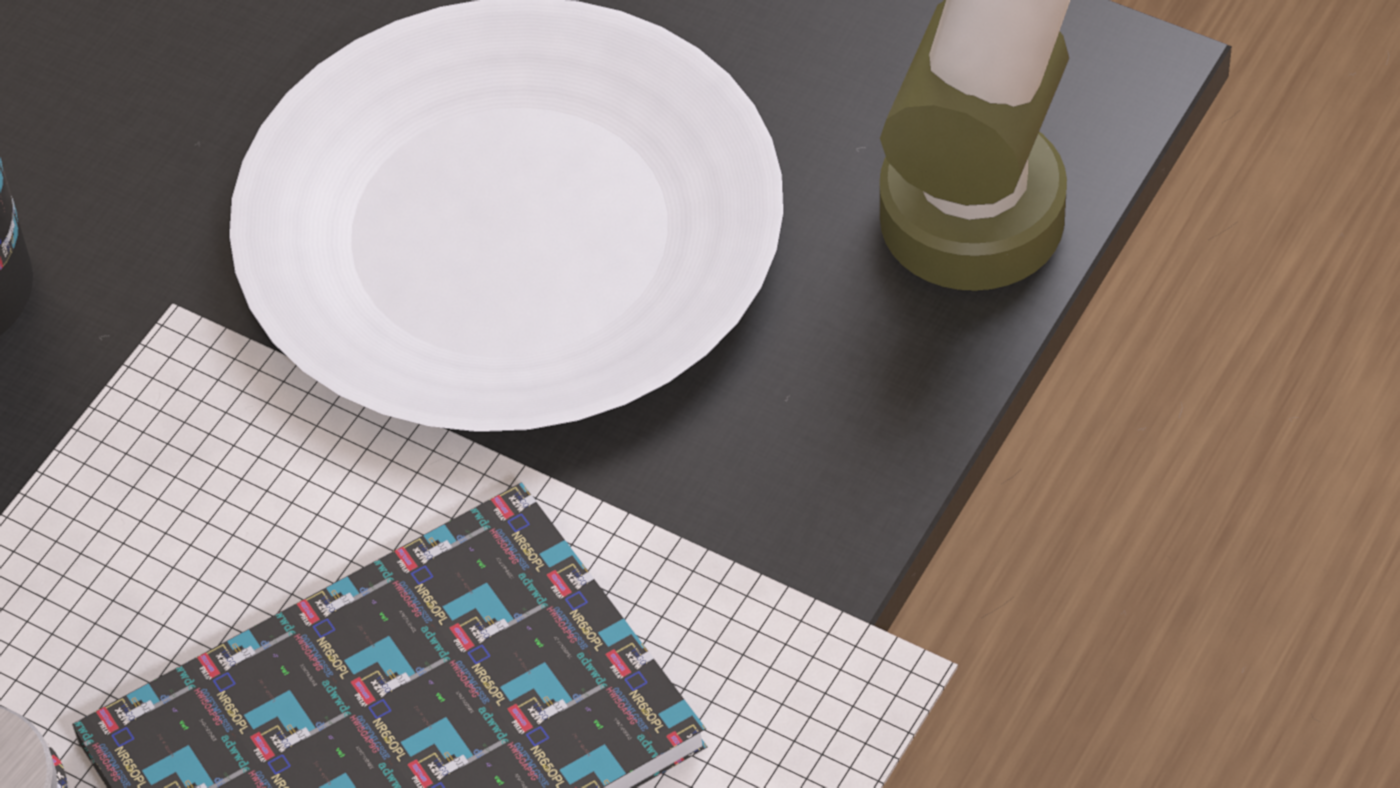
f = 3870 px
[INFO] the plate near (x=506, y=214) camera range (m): 1.88
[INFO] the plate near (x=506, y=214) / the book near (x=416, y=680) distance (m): 0.28
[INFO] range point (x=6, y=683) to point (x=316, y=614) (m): 0.14
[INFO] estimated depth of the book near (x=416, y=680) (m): 1.71
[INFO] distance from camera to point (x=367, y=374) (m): 1.81
